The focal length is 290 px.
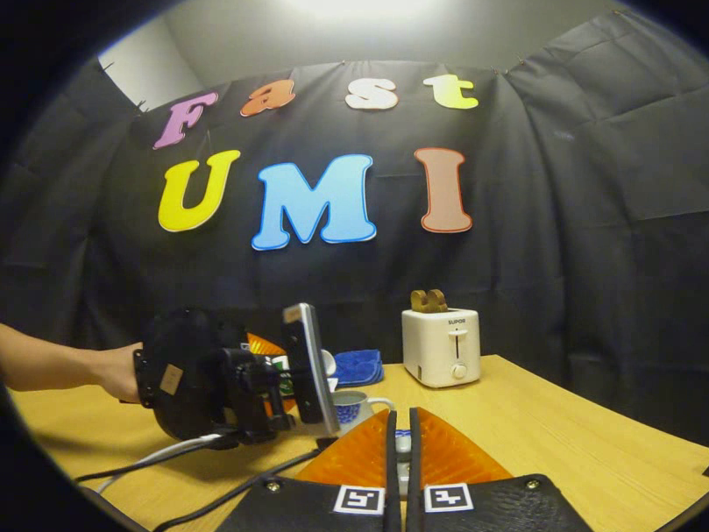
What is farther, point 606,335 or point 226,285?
point 226,285

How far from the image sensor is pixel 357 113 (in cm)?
85.4

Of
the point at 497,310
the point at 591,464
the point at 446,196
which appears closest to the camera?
the point at 591,464

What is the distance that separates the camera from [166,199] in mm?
792

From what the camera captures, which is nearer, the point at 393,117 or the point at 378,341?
the point at 378,341

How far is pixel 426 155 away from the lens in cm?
78.4

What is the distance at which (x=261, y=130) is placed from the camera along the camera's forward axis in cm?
87.2

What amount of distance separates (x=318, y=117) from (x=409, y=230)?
584 millimetres

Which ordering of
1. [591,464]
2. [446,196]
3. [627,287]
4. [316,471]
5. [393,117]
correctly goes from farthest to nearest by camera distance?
1. [393,117]
2. [446,196]
3. [627,287]
4. [591,464]
5. [316,471]

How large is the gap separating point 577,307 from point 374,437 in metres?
0.66

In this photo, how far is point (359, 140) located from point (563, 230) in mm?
680

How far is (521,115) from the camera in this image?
705 millimetres

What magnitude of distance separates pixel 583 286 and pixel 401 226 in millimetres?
510

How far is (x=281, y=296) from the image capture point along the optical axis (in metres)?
0.74

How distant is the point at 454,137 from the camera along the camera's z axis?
2.611 feet

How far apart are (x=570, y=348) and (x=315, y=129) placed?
1.07 meters

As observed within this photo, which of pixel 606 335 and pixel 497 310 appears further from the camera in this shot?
pixel 497 310

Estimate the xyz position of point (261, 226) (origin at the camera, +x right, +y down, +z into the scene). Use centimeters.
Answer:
(-27.3, -13.3, 77.7)

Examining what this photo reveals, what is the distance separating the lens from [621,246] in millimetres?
398

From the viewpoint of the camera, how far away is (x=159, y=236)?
0.78 m

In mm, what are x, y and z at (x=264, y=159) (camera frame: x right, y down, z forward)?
(-309, -401, 835)

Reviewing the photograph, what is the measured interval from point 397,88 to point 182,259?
3.368 feet

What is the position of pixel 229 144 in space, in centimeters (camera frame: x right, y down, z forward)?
(-47.7, -51.5, 86.6)
